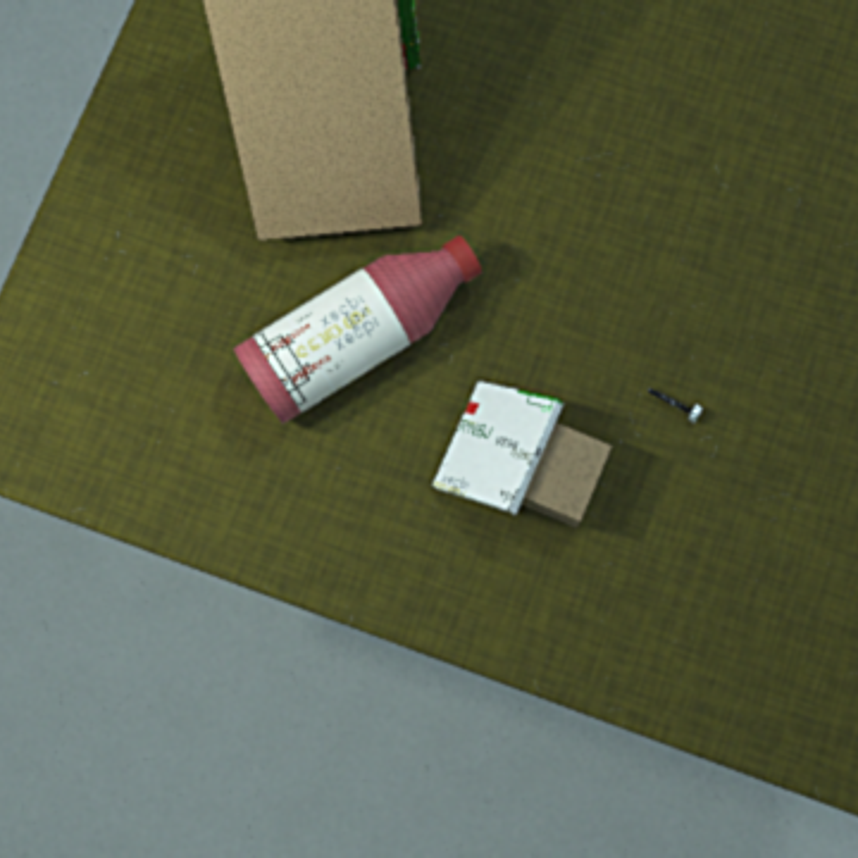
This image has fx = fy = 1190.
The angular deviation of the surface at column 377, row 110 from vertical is 38°.
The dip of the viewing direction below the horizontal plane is 78°.
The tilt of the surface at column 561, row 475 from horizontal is 0°.
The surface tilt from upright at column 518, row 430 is 51°.
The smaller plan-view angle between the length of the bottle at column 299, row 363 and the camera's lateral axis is 33°.
